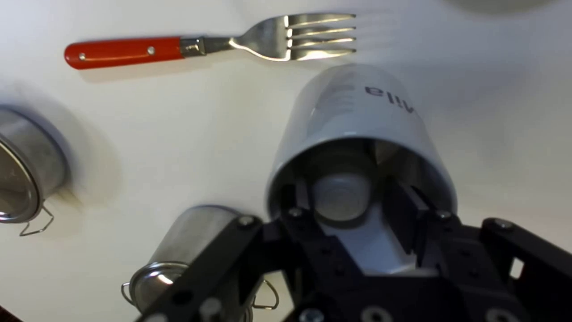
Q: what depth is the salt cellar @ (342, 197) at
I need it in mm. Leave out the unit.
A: 169
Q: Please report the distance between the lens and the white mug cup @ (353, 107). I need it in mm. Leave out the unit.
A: 151
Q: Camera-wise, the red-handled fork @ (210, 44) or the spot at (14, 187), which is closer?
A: red-handled fork @ (210, 44)
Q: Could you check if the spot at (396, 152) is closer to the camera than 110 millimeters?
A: No
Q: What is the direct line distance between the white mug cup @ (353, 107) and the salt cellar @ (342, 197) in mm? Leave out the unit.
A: 47
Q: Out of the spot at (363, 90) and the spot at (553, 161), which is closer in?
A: spot at (363, 90)
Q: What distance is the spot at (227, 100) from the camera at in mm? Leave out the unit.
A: 232
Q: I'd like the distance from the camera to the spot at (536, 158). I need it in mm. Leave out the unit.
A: 222
